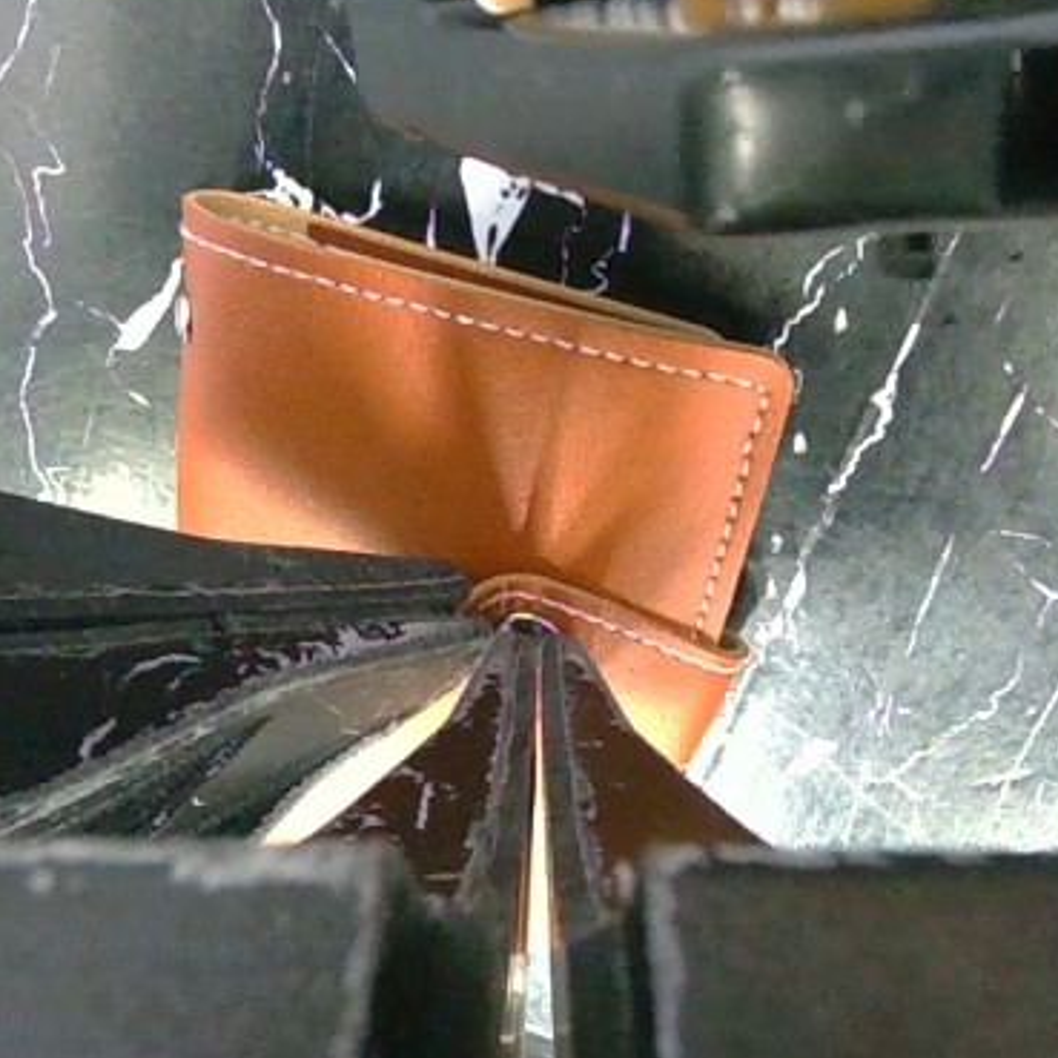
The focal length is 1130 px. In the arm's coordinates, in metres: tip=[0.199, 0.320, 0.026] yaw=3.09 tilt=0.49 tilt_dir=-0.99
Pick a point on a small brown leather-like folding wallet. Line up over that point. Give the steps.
Small brown leather-like folding wallet: pixel (385, 394)
Spot straight below the gripper: (581, 593)
Offset right in the picture ≈ -0.022 m
Offset up in the picture ≈ 0.035 m
Picture right, in the arm's axes = (cos(yaw), sin(yaw)) = (cos(3.09), sin(3.09)) = (-0.999, 0.052)
Picture up, in the arm's axes = (-sin(yaw), cos(yaw)) = (-0.052, -0.999)
Move = offset right × picture right + offset up × picture up = -0.022 × (-0.999, 0.052) + 0.035 × (-0.052, -0.999) = (0.020, -0.036) m
Goal = tip + move = (0.199, 0.320) + (0.020, -0.036) = (0.219, 0.284) m
Length of the move = √(0.020² + (-0.036)²) = 0.041 m
Lined up to begin with (within 0.02 m)? 0.041 ≥ 0.02, so no
